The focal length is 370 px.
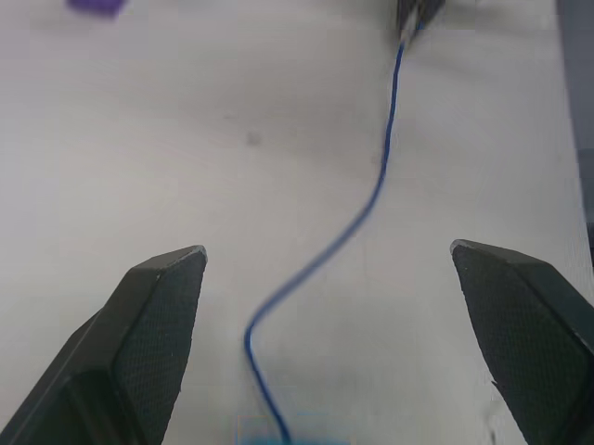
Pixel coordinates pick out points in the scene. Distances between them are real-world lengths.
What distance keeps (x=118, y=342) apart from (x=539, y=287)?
76 mm

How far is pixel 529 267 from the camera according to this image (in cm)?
7.5

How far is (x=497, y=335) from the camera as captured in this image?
81 millimetres

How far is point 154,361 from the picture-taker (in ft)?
0.22

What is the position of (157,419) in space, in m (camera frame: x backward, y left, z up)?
(-0.068, 0.026, -0.037)

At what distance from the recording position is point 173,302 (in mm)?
78

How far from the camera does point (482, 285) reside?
0.09m

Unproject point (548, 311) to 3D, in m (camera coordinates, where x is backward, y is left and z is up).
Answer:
(-0.064, -0.045, -0.016)

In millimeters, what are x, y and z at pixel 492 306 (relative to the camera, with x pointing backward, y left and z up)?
(-83, -44, -19)

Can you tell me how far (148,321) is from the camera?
6.6cm

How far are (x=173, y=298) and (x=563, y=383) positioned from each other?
0.07m

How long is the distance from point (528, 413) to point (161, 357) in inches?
2.87

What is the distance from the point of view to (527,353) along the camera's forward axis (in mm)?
70

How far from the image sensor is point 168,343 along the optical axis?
0.07 metres

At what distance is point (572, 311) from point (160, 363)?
76mm

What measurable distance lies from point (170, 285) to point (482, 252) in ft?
0.24

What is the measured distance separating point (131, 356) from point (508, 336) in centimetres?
7.4

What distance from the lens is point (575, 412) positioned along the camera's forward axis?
6.0 centimetres
